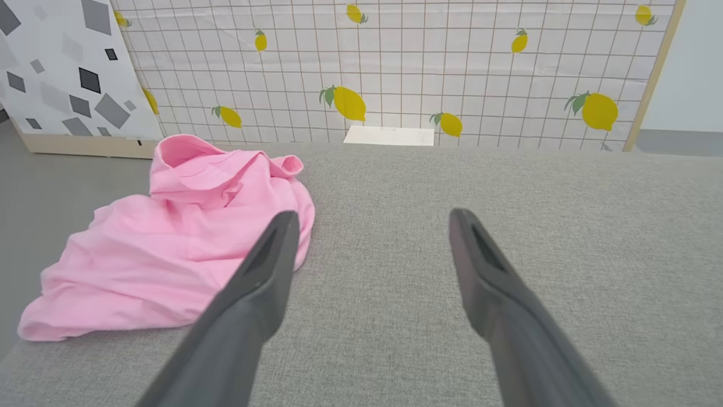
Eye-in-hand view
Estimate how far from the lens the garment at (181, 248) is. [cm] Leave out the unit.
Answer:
25.8
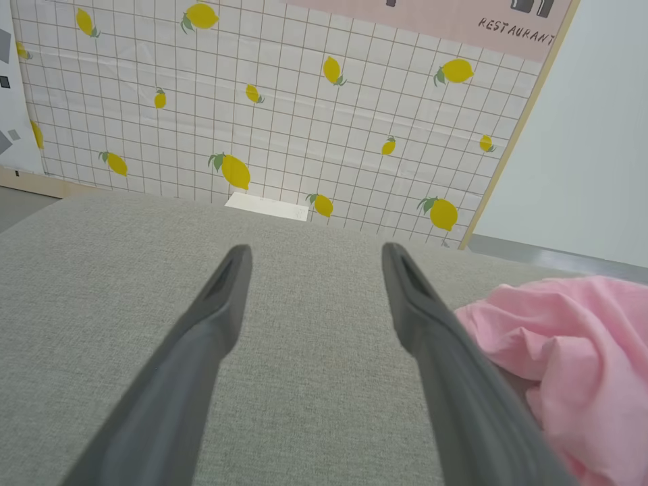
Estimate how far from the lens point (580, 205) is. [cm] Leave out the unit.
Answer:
109.8
